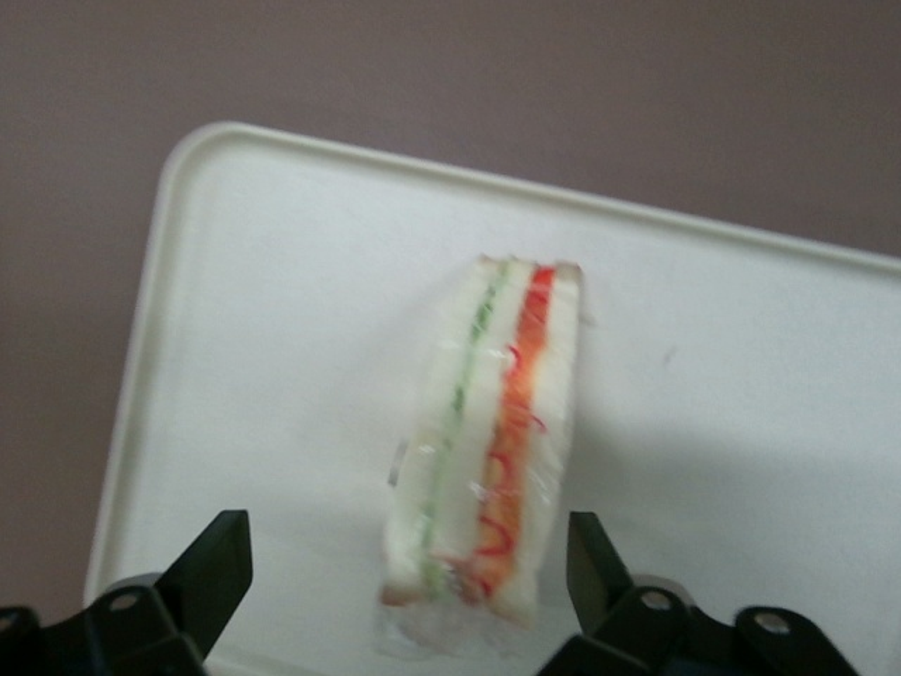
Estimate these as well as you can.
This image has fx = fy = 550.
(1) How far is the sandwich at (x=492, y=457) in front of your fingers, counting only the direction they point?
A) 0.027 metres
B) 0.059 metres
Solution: A) 0.027 metres
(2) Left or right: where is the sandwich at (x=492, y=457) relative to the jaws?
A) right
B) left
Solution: A) right
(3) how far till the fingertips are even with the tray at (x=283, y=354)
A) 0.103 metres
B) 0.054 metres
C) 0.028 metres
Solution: A) 0.103 metres
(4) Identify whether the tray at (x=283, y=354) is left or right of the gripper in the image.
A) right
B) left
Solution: B) left
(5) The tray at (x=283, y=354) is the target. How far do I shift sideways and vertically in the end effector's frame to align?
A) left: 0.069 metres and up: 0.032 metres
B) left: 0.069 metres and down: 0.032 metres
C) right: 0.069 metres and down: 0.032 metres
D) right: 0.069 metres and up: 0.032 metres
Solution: A) left: 0.069 metres and up: 0.032 metres
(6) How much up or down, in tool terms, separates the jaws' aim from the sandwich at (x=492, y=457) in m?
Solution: Up: 0.009 metres
